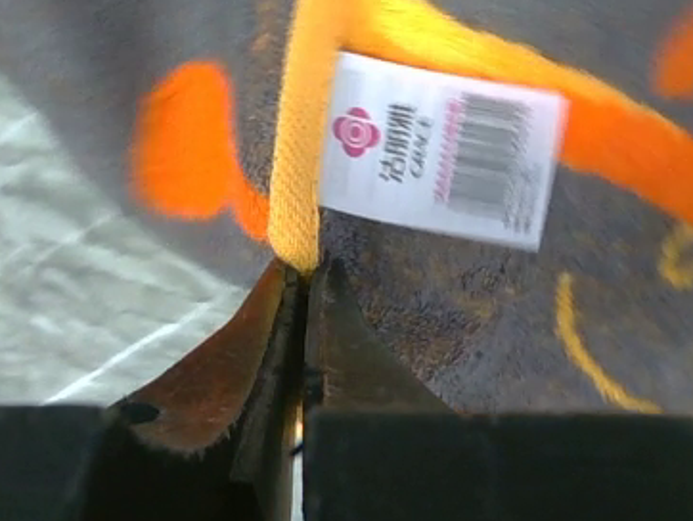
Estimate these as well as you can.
pixel 257,20 observed depth:
6.8 inches
pixel 642,226 depth (from camera):
7.4 inches
farther one between pixel 332,326 and pixel 98,81:
pixel 98,81
nearer of pixel 87,294 and pixel 328,370:
pixel 328,370
pixel 257,20 to pixel 332,326 dist:
3.8 inches
